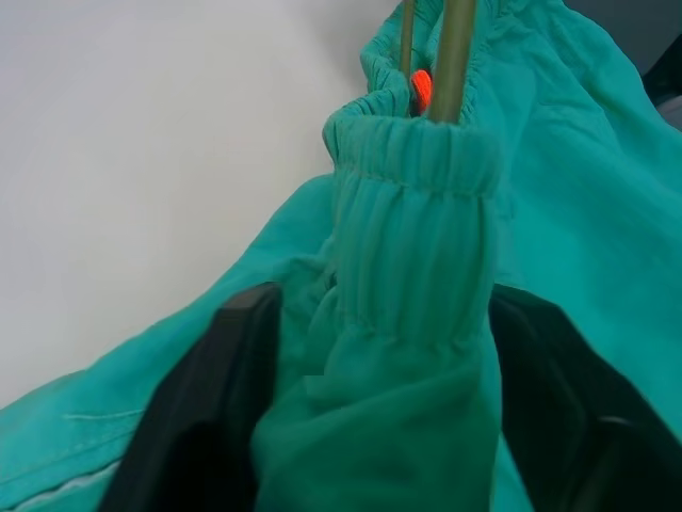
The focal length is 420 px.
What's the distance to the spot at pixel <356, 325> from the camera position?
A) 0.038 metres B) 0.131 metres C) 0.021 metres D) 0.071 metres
D)
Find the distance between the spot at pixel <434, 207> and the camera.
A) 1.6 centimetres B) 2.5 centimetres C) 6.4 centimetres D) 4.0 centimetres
C)
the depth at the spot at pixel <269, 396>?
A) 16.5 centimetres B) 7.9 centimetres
B)
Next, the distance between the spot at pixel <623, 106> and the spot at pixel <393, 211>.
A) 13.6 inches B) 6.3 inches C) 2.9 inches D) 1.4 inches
B)
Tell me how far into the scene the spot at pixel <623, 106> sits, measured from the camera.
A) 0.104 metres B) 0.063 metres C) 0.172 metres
C)
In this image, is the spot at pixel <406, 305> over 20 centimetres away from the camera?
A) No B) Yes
A)
